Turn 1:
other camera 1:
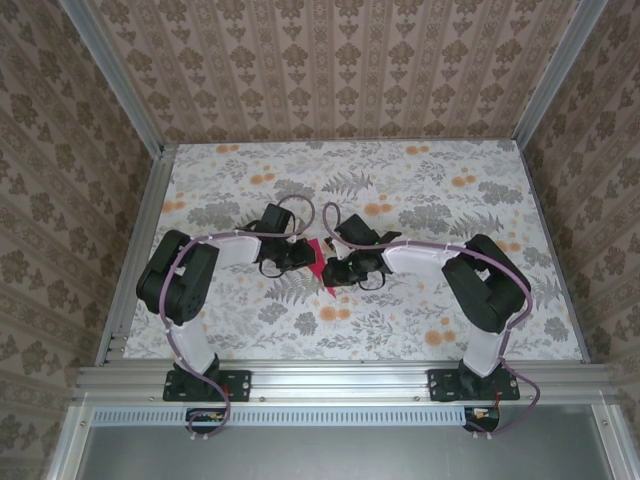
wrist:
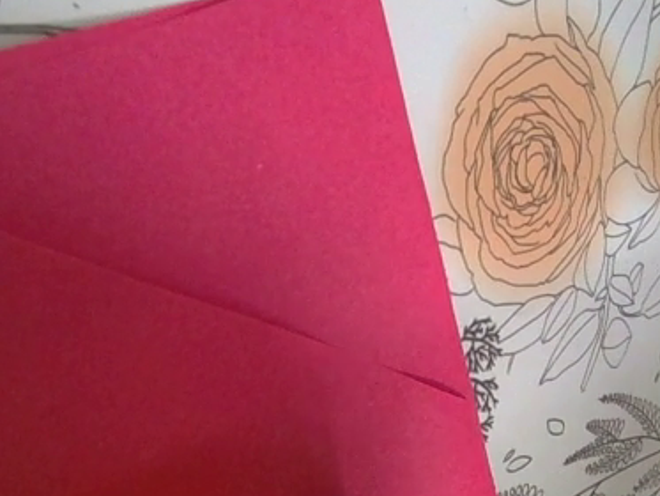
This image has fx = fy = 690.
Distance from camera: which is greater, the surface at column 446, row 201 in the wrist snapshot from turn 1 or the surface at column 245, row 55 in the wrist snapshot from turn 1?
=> surface at column 446, row 201 in the wrist snapshot from turn 1
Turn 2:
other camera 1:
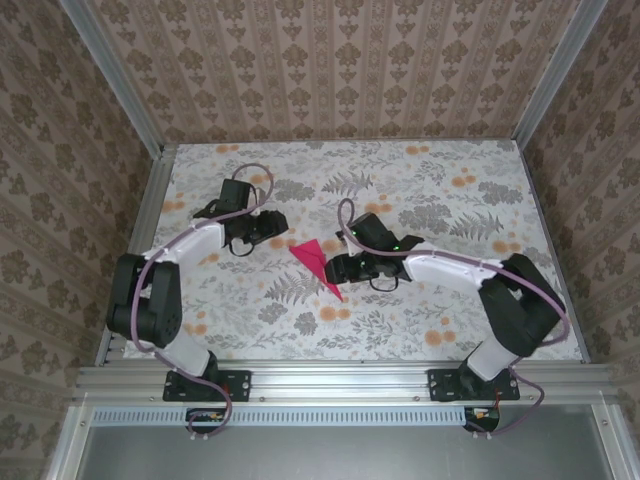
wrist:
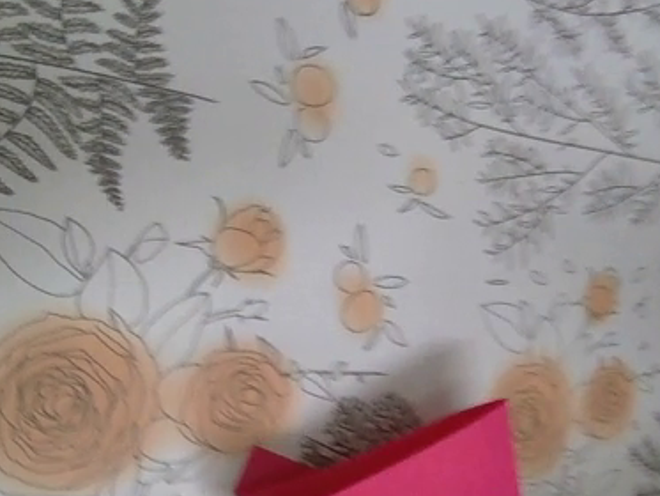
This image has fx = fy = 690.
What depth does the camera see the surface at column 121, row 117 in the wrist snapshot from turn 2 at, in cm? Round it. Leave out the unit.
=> 16
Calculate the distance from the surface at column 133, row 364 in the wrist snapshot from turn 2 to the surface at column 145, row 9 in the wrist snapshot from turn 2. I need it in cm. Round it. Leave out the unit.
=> 8
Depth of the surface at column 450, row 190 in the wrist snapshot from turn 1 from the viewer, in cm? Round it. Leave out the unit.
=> 10
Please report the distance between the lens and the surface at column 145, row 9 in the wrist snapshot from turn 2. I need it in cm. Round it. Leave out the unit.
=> 16
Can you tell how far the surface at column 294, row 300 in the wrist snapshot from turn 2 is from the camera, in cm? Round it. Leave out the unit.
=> 18
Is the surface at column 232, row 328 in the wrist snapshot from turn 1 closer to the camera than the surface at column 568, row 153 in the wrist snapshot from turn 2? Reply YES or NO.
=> YES
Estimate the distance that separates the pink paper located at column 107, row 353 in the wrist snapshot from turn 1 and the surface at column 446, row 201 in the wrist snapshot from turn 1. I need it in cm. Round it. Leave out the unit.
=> 5
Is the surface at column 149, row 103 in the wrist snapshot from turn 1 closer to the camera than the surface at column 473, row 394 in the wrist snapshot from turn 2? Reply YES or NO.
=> YES
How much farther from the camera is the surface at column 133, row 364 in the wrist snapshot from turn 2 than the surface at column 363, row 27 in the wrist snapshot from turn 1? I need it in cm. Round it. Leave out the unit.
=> 7
